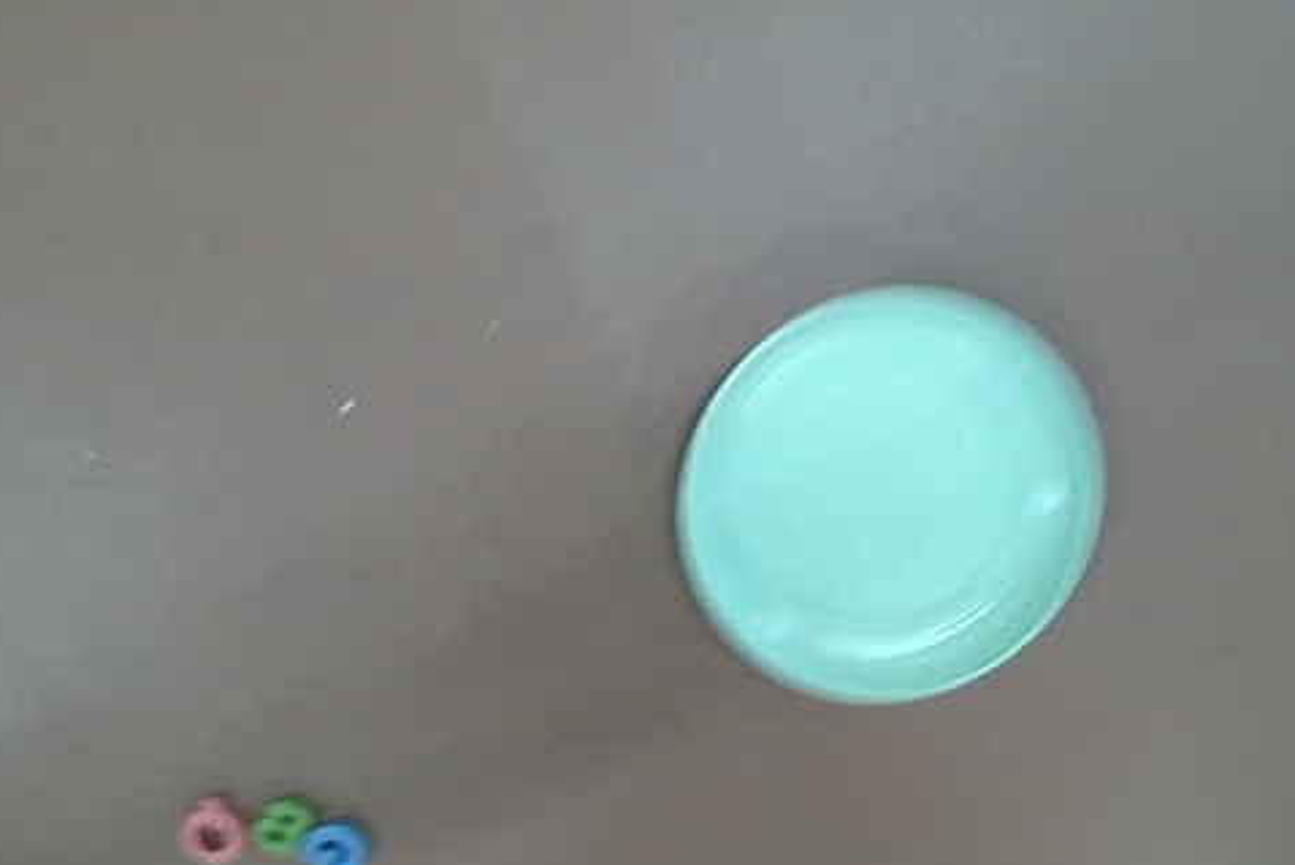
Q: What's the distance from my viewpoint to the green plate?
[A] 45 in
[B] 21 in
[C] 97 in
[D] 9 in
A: [B]
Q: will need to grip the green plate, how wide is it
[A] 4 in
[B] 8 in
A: [B]
